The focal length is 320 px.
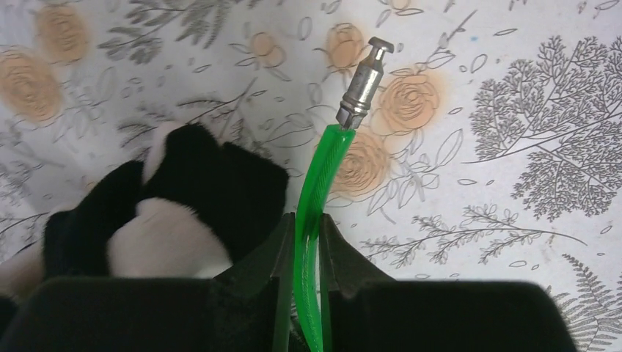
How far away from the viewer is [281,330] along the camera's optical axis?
0.257 feet

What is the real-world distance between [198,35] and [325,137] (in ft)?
0.27

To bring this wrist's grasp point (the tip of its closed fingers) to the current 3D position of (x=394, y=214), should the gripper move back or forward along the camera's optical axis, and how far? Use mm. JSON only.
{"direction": "forward", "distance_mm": 22}

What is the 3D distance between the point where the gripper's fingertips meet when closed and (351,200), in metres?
0.03

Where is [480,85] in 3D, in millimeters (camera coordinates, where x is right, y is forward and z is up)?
(76, 141, 42)

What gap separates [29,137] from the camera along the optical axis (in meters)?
0.18

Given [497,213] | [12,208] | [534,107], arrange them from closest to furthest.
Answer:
[534,107] < [497,213] < [12,208]

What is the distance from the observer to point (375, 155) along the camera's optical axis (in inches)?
6.32

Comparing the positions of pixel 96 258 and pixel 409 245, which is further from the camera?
pixel 409 245

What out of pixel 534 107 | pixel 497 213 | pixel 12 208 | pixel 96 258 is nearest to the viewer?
pixel 96 258

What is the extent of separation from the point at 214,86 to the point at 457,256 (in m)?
0.16

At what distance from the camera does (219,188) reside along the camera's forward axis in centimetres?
13.7

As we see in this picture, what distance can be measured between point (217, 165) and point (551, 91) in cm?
15.2

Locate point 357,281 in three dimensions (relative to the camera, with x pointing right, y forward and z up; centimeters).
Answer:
(1.0, 7.3, -2.4)

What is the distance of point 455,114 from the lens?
147mm

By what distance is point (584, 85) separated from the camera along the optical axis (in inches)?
5.33

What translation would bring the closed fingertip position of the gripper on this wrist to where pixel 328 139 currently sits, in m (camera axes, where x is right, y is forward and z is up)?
(0.009, -0.023, 0.035)

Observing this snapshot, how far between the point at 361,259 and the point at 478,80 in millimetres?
104

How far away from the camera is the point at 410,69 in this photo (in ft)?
0.47

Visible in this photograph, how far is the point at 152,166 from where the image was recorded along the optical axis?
5.58 inches

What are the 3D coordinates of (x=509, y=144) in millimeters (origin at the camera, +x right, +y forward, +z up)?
(94, 149, 17)

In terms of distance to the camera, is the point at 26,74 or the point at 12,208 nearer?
the point at 26,74

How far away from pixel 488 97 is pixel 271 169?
4.23 inches

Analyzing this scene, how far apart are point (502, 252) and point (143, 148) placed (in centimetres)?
20.8

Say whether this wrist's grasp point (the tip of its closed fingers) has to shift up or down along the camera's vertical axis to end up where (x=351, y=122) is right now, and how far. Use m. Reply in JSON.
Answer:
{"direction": "up", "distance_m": 0.042}

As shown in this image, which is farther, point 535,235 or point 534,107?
point 535,235

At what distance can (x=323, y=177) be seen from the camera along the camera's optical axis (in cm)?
13.1
